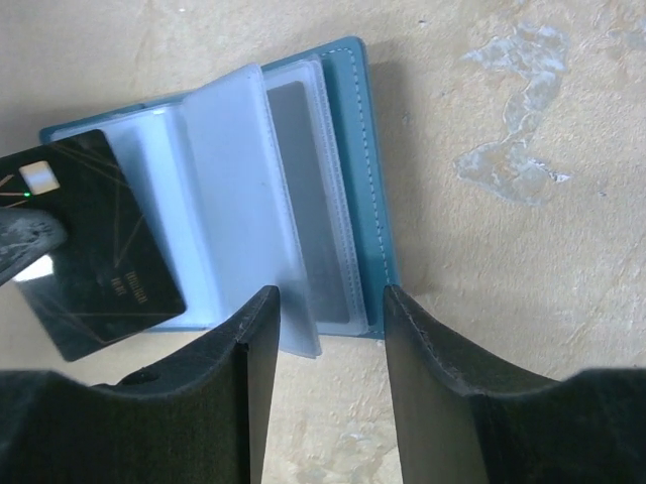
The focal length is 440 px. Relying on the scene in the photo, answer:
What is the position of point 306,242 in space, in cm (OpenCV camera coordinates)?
(-0.6, 0.0, 15.0)

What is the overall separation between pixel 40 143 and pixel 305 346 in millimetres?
164

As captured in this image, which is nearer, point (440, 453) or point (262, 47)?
point (440, 453)

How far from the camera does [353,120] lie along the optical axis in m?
0.136

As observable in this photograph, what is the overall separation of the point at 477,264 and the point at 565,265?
0.030m

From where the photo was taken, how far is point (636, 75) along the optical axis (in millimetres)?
135

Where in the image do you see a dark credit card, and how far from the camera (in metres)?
(92, 253), 0.181 metres

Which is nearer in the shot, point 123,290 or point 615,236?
point 615,236

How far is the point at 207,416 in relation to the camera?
0.209 ft

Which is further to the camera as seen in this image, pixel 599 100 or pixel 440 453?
pixel 599 100

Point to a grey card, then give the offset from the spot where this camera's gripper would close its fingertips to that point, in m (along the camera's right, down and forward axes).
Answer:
(308,202), offset (-0.007, -0.031, -0.004)

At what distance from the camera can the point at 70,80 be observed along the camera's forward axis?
0.199m

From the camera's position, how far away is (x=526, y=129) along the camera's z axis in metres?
0.148

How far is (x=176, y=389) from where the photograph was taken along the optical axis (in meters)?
0.063

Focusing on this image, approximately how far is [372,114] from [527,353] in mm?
109

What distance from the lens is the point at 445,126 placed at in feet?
0.510

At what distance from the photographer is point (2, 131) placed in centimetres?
21.8

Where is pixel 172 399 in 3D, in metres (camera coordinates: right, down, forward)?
(-0.017, 0.018, 0.051)

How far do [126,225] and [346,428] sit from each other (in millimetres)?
132
